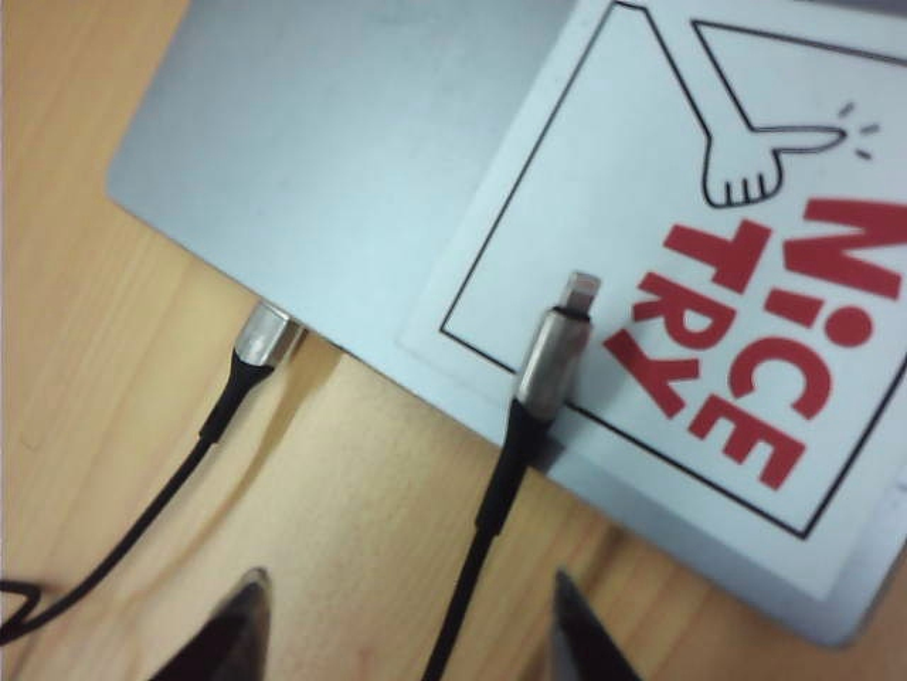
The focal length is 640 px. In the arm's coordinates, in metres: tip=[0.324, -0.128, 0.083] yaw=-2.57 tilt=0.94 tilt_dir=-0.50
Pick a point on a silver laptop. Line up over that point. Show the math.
Silver laptop: pixel (356, 142)
Where the gripper would land: (550, 582)
Error right in the image ~ -0.036 m
Error up in the image ~ 0.101 m
Image right, in the arm's axes = (cos(yaw), sin(yaw)) = (cos(-2.57), sin(-2.57)) = (-0.841, -0.541)
Image up, in the arm's axes = (-sin(yaw), cos(yaw)) = (0.541, -0.841)
Move = error right * image right + error up * image up = -0.036 * (-0.841, -0.541) + 0.101 * (0.541, -0.841) = (0.085, -0.065) m
Target = tip + move = (0.324, -0.128) + (0.085, -0.065) = (0.409, -0.193) m
Distance to move = sqrt(0.085**2 + (-0.065)**2) = 0.107 m
Lined up already (within 0.02 m)? 0.107 >= 0.02, so no
